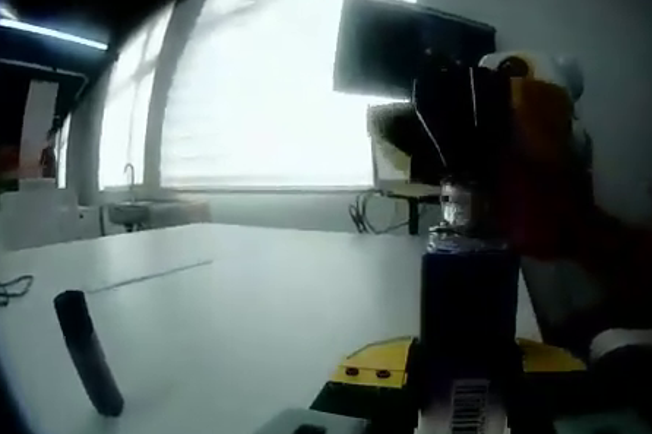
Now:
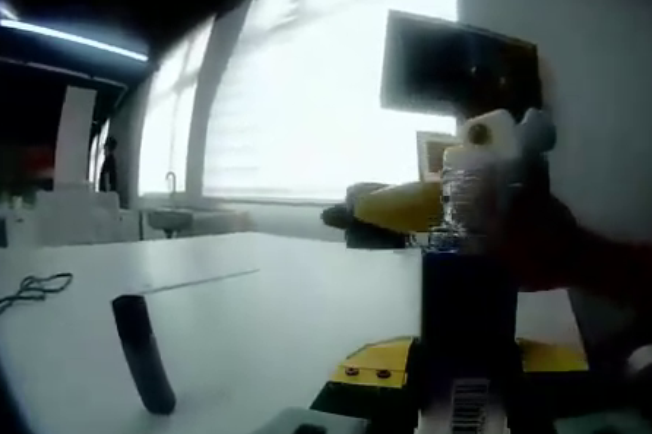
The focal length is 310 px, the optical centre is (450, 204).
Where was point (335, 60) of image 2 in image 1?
[291, 44]
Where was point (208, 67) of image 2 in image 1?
[166, 55]
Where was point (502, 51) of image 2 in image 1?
[459, 34]
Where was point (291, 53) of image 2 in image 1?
[248, 37]
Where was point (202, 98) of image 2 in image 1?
[160, 87]
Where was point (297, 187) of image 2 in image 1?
[253, 175]
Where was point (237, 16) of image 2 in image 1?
[196, 1]
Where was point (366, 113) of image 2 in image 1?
[319, 97]
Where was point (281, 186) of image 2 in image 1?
[237, 174]
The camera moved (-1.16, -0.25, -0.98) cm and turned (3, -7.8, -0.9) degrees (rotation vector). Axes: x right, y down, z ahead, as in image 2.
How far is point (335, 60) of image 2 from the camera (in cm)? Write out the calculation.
In image 1: (291, 44)
Lens distortion: too large to triangulate
Depth by eye ≈ 151.9 cm
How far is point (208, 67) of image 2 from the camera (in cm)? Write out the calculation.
In image 1: (166, 55)
Lens distortion: too large to triangulate
Depth by eye ≈ 194.4 cm
